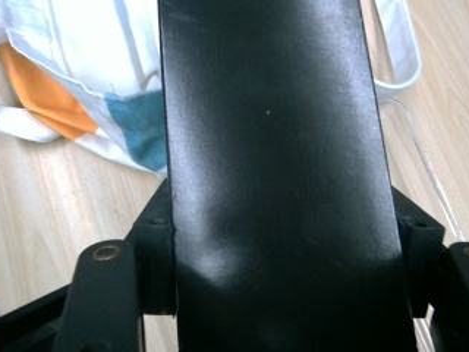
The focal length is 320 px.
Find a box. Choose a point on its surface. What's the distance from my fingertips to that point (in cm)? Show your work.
Where the fingertips would meet: at (269, 194), depth ~ 11.2 cm
Box: at (274, 176), depth ~ 7.6 cm
Forward = object depth - fingertip depth = 7.6 - 11.2 = -3.6 cm
Right of the fingertips ~ -0.2 cm
Down from the fingertips ~ -0.6 cm
Distance = sqrt(forward**2 + right**2 + down**2) = sqrt((-3.6)**2 + (-0.2)**2 + (-0.6)**2) = 3.7 cm
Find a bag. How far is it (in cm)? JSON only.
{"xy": [81, 66], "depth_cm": 22.5}
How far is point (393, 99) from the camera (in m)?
0.28
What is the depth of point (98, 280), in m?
0.06
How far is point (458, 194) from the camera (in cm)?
27.2
